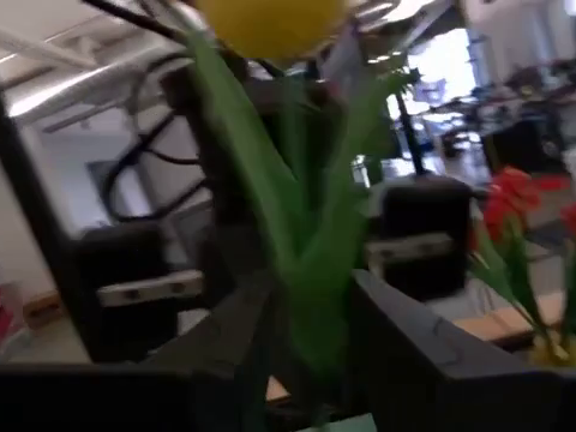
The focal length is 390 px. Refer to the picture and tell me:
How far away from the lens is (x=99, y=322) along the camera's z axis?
17.5 cm

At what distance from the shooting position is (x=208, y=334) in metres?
0.07

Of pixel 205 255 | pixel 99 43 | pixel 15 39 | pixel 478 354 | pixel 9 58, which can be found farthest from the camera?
pixel 99 43

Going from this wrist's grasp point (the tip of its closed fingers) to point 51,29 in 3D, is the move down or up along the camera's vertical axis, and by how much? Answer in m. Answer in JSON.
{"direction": "up", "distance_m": 1.910}

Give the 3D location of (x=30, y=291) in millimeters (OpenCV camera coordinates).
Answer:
(-3318, 967, 4875)

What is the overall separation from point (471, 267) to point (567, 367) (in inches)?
14.89

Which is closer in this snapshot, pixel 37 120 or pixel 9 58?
pixel 9 58

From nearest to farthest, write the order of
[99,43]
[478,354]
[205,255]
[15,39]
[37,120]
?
1. [478,354]
2. [205,255]
3. [15,39]
4. [99,43]
5. [37,120]

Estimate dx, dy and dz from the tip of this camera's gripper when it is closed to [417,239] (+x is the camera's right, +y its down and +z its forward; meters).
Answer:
(0.055, -0.008, 0.080)

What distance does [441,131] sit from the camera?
499.1 centimetres

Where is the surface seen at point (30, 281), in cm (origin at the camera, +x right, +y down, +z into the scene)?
(-332.8, 84.6, 489.1)

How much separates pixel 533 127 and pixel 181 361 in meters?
5.38

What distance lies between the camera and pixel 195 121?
0.23 meters

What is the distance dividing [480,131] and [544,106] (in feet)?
2.28

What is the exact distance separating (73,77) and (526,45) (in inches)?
212.81

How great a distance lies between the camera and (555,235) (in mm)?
2905

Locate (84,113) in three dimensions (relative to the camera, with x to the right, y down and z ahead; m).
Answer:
(-2.931, -1.474, 5.494)

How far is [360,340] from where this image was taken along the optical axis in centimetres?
9.8

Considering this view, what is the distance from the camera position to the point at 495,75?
187.16 inches

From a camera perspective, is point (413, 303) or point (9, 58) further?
point (9, 58)

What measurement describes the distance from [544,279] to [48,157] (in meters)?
5.72

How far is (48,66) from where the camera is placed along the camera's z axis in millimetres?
4520

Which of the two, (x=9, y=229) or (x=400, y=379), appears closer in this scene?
(x=400, y=379)

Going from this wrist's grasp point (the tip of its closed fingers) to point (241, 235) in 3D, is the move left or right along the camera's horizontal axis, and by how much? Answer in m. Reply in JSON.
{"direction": "left", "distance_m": 0.027}

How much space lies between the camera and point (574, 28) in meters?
4.30

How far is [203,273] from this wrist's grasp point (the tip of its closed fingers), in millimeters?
69

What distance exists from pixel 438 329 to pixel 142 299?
139 millimetres
